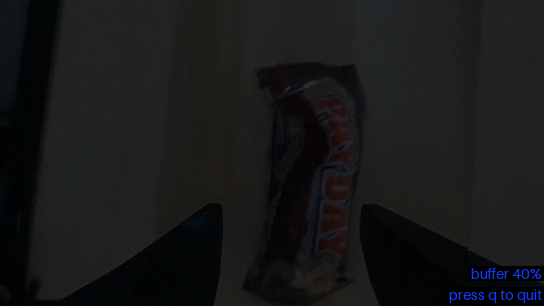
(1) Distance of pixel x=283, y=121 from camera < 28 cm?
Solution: yes
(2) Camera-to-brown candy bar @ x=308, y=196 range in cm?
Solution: 11.0
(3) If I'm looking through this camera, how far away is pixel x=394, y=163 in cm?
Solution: 13.1
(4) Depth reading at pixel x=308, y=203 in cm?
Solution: 11.0
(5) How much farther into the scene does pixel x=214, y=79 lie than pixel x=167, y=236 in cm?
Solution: 7.1
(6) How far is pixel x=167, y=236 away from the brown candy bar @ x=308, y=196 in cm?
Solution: 4.6
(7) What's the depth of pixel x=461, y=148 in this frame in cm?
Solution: 12.7
